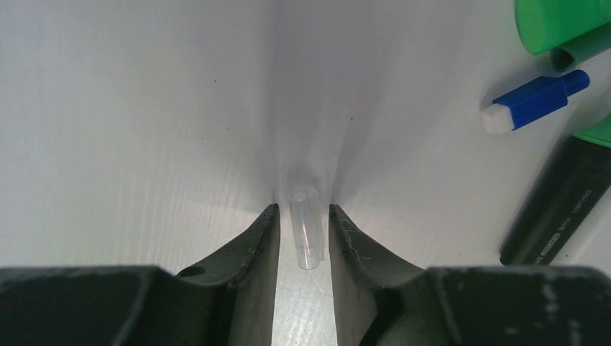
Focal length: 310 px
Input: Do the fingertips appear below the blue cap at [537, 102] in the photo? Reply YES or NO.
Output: YES.
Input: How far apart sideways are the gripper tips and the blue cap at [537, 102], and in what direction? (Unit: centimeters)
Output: I'd say 9.7 cm to the right.
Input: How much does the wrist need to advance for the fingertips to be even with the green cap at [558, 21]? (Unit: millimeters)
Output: About 34 mm.
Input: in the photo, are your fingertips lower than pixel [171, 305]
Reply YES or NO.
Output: NO.
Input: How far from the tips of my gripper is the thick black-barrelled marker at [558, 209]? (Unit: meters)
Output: Approximately 0.121 m.
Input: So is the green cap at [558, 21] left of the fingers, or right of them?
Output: Pretty sure it's right.
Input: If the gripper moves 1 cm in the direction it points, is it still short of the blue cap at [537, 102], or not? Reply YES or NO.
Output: YES
